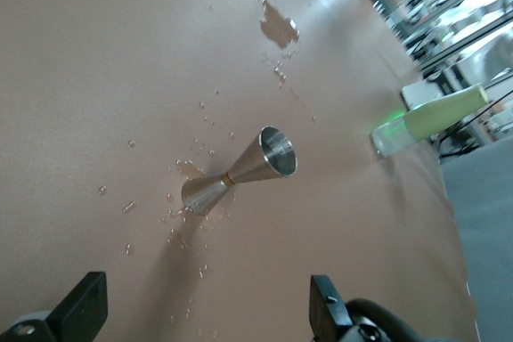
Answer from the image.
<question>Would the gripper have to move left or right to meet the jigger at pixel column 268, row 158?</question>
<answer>Right!</answer>
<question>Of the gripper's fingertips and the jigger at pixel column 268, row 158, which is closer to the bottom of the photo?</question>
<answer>The gripper's fingertips are closer to the bottom edge than the jigger at pixel column 268, row 158.</answer>
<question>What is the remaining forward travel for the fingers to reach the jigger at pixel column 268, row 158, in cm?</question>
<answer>That'd be 14.1cm.</answer>
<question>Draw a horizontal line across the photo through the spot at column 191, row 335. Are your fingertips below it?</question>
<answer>No.</answer>
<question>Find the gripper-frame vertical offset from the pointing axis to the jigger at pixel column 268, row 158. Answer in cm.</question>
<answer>Move the gripper 5.3cm up.</answer>
